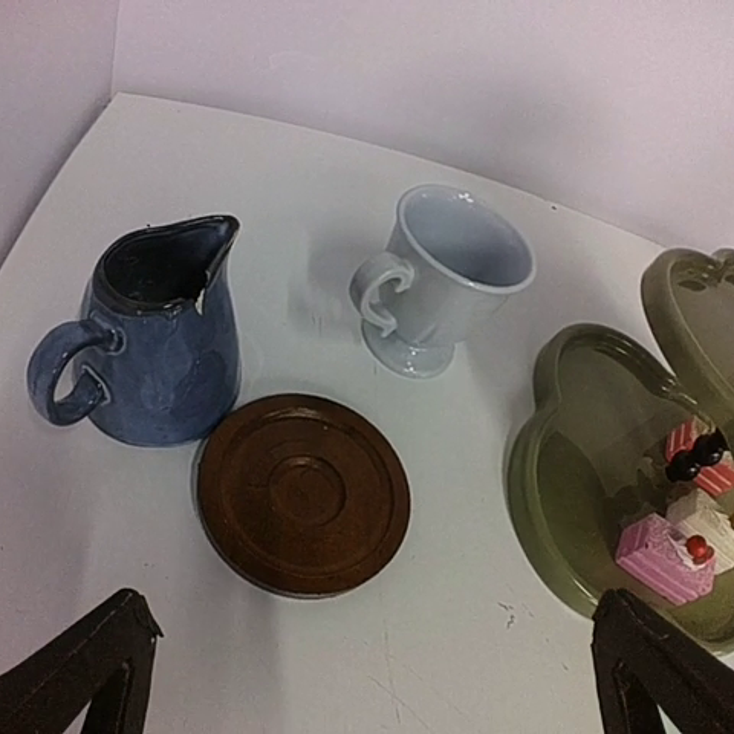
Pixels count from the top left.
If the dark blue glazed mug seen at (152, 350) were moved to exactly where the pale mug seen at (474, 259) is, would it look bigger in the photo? no
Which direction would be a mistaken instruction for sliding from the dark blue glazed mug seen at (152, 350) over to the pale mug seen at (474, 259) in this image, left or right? left
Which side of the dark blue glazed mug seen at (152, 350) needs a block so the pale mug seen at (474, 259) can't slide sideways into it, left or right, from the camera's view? right
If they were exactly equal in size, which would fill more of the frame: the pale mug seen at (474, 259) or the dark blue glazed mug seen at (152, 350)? the dark blue glazed mug
